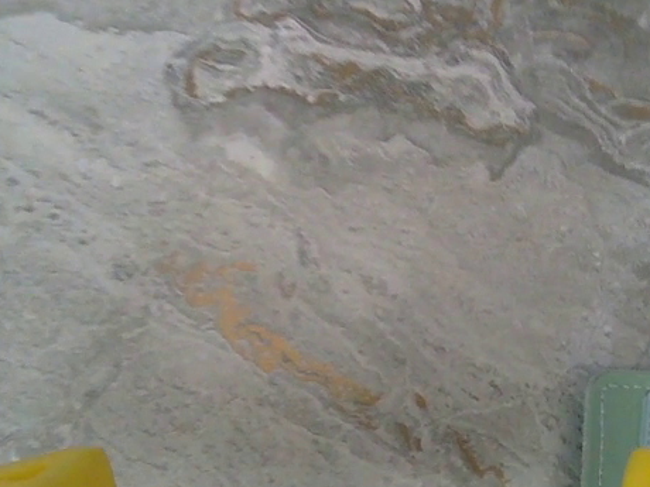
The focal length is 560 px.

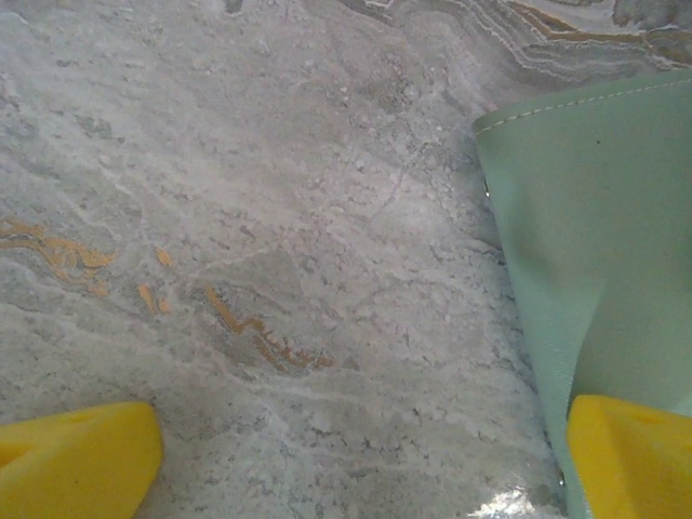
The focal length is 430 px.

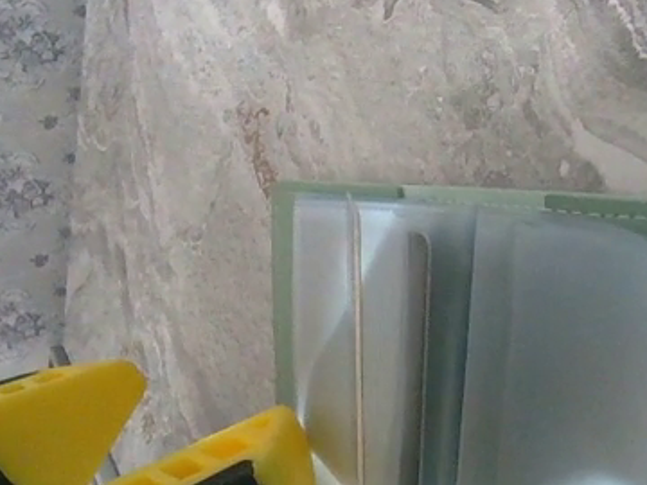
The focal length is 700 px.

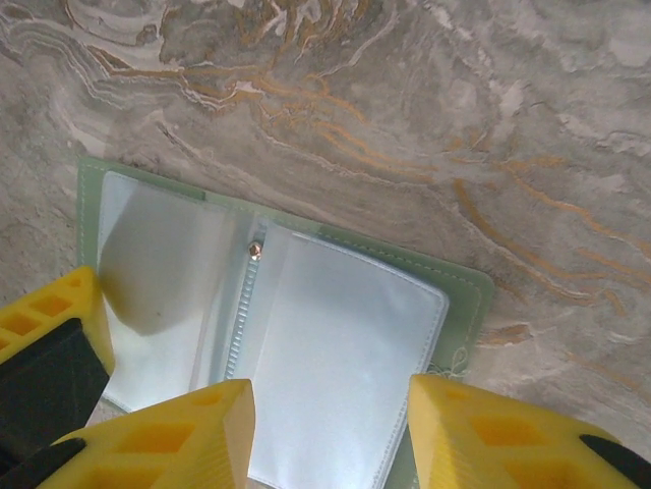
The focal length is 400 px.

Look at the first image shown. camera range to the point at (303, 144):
6.2 in
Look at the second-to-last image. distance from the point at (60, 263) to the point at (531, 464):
22.2 in
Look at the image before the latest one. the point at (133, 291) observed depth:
15.2 in
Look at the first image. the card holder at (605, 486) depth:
5.1 in
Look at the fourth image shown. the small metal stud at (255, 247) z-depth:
5.7 in
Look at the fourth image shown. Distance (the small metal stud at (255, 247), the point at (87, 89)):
3.7 in
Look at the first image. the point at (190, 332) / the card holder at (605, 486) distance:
4.5 in
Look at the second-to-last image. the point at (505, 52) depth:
5.6 in
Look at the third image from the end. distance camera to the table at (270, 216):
4.0 in
